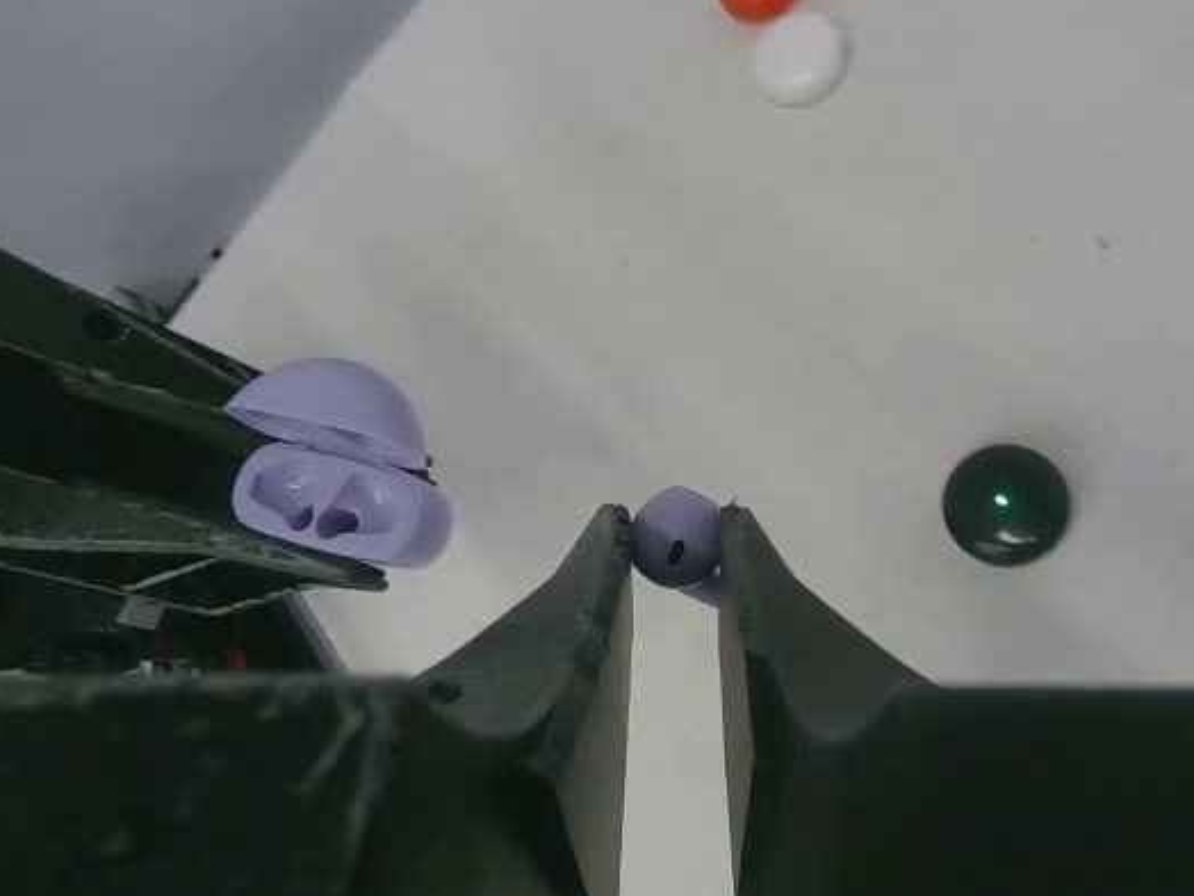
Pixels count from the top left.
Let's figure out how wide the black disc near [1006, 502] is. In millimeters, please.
47 mm.
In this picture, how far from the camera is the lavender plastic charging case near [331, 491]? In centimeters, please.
18.8 cm.
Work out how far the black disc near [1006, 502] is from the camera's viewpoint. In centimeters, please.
34.4 cm.
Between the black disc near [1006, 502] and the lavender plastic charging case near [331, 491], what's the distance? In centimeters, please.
25.4 cm.
